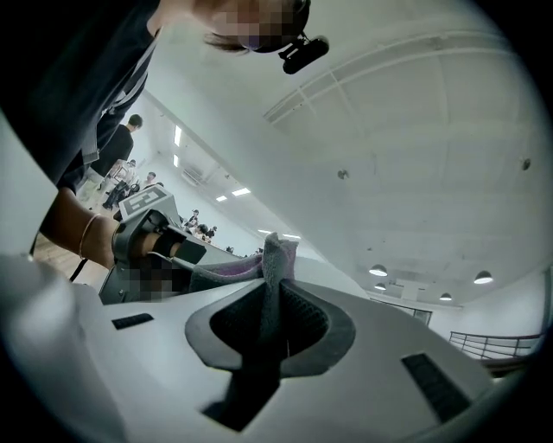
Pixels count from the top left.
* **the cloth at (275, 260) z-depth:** 0.11 m
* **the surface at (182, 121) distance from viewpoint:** 1.35 m
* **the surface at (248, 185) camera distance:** 2.16 m
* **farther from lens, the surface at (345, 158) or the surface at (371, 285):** the surface at (371, 285)
